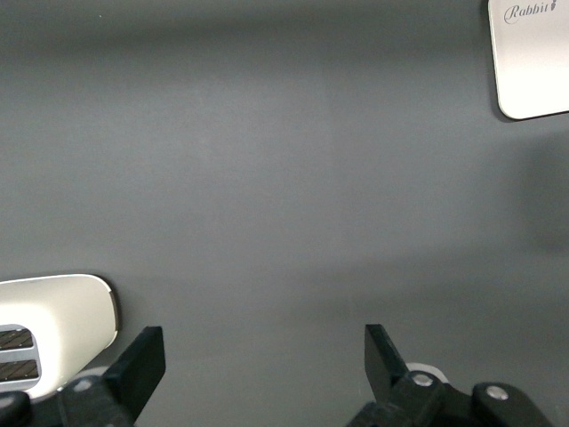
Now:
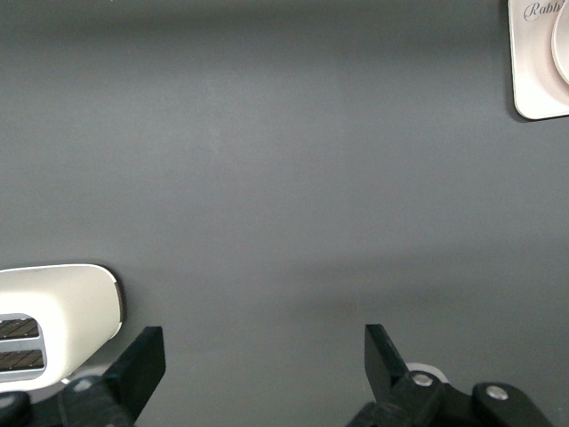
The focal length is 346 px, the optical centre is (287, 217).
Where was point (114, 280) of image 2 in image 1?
[108, 289]
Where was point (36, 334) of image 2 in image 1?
[31, 344]
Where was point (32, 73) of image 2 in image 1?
[24, 89]
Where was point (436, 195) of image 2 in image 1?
[425, 196]
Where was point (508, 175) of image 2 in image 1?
[495, 175]
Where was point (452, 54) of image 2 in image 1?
[436, 58]
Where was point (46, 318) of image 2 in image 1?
[40, 329]
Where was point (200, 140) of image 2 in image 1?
[190, 149]
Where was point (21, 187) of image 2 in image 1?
[16, 200]
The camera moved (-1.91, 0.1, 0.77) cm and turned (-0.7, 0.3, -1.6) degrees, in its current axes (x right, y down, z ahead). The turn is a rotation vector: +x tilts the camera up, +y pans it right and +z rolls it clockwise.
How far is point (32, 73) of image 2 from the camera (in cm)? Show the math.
Match in image 1: (24, 89)
Lens distortion: small
Without the rotation = (24, 89) rotated by (0.7, -0.3, 1.6) degrees = (24, 76)
Disparity in x = 24 - 32 = -8 px, too small to triangulate
Depth by eye ~ 54.7 cm
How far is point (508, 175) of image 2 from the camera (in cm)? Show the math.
Match in image 1: (495, 175)
Lens distortion: small
Without the rotation = (495, 175) rotated by (0.7, -0.3, 1.6) degrees = (494, 177)
Disparity in x = 494 - 508 = -14 px
Pixels from centre = 494 - 287 = 207 px
Depth = (focal length * move right - pixels from centre * move ahead) / disparity = (346 * (-1.91) - 207 * 0.77) / (-14) = (-660.86 - 159.39) / (-14) = -820.25 / (-14) = 58.6 cm
